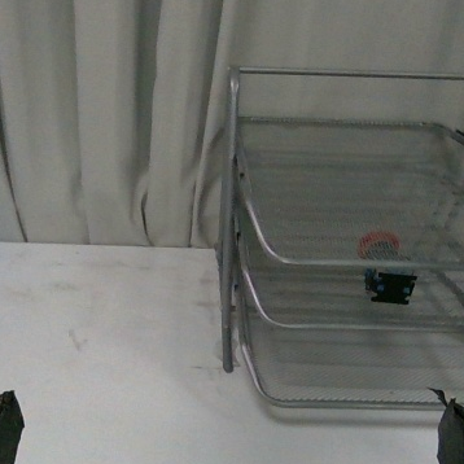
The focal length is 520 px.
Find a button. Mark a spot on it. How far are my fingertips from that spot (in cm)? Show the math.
Where the fingertips would meet: pixel (221, 399), depth: about 10.2 cm
Button: pixel (389, 283), depth: about 50.2 cm
Ahead = object depth - fingertip depth = 50.2 - 10.2 = 40.0 cm
Right of the fingertips: about 19.8 cm
Down from the fingertips: about -2.8 cm
Distance = sqrt(ahead^2 + right^2 + down^2) = sqrt(40.0^2 + 19.8^2 + (-2.8)^2) = 44.7 cm
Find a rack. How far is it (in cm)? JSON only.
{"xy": [280, 166], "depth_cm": 66.4}
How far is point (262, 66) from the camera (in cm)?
59.6
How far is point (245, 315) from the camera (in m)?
0.496
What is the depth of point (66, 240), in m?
0.753
